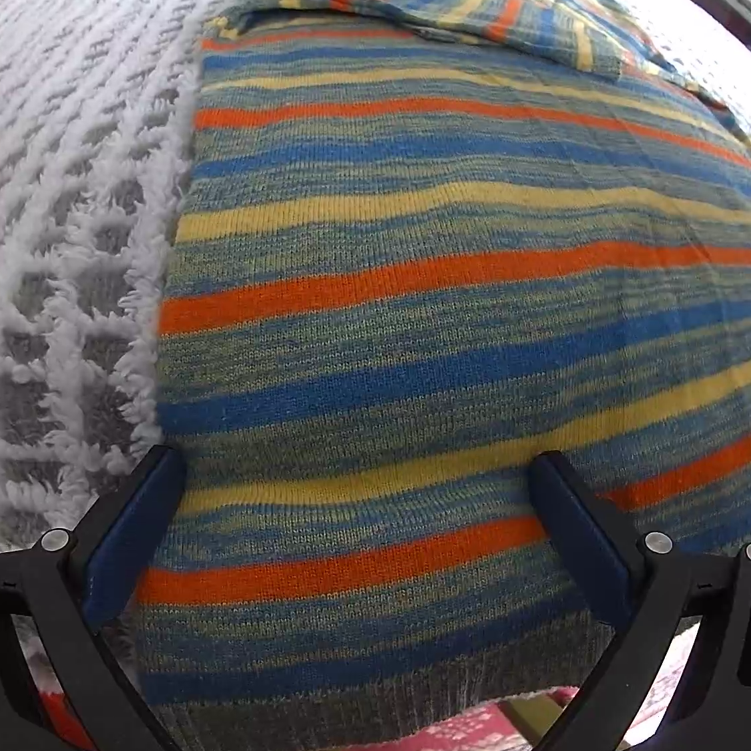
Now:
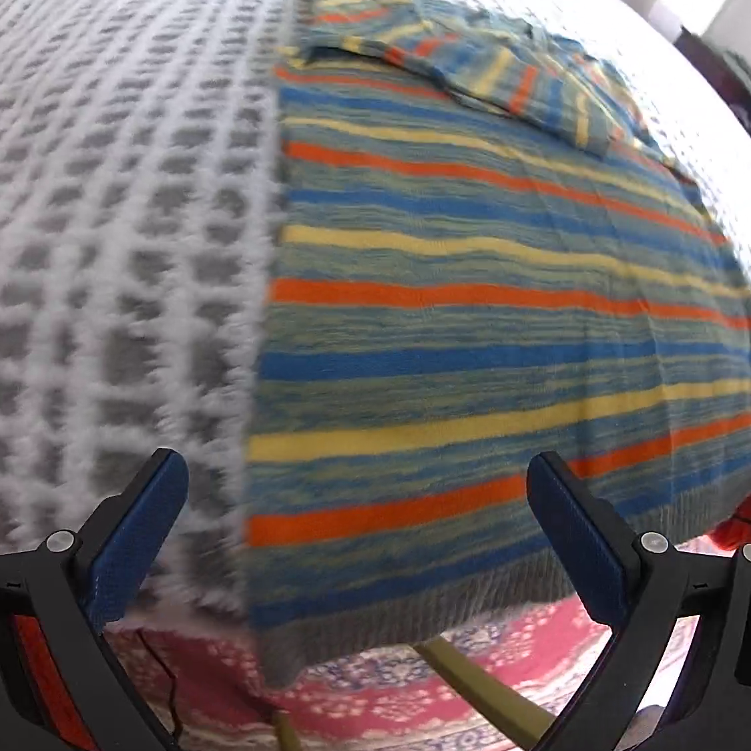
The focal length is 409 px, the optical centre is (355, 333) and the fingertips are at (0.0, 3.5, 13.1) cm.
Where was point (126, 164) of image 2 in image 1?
[34, 176]
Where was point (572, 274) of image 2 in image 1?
[596, 218]
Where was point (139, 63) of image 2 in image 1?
[72, 72]
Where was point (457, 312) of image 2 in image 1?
[416, 305]
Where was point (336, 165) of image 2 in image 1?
[254, 127]
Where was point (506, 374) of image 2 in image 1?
[495, 390]
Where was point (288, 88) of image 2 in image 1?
[212, 57]
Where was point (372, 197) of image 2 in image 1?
[298, 153]
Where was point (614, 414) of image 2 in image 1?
[670, 418]
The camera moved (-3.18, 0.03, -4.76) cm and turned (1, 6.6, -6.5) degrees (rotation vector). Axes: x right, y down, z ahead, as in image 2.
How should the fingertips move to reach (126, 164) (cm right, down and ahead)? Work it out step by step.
In image 1: (34, 176)
Lens distortion: too large to triangulate
Depth by eye ≈ 15.2 cm
Right of the camera ≈ -10.4 cm
Down from the camera ≈ -7.6 cm
Offset = (right, down, depth) − fingertips = (-10.4, -7.6, 15.2) − (0.0, 3.5, 13.1) = (-10.4, -11.1, 2.1) cm
Would the fingertips close on that exact spot? no
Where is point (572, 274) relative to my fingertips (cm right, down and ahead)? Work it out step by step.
In image 1: (596, 218)
Lens distortion: too large to triangulate
Depth by eye ≈ 16.7 cm
Right of the camera ≈ 9.9 cm
Down from the camera ≈ -2.7 cm
Offset = (right, down, depth) − fingertips = (9.9, -2.7, 16.7) − (0.0, 3.5, 13.1) = (9.9, -6.2, 3.6) cm
Would the fingertips close on that exact spot? no
